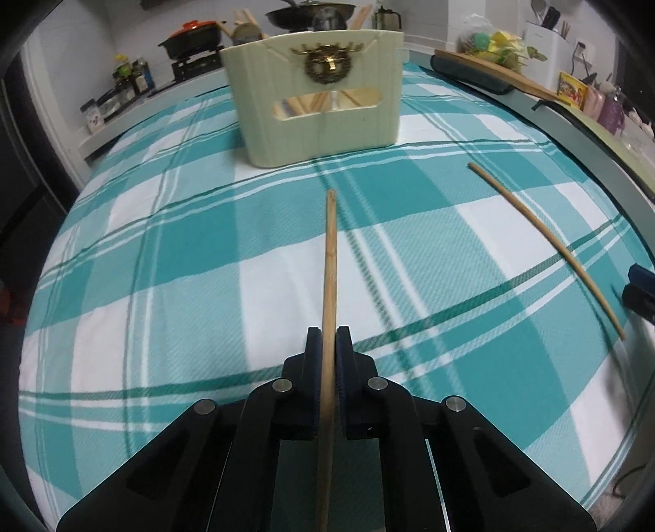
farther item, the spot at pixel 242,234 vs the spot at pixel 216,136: the spot at pixel 216,136
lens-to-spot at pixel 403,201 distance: 18.4 cm
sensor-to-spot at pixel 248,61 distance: 13.5 cm
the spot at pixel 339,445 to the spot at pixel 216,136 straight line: 36.5 cm
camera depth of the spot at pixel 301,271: 15.4 cm
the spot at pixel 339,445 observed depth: 9.7 cm
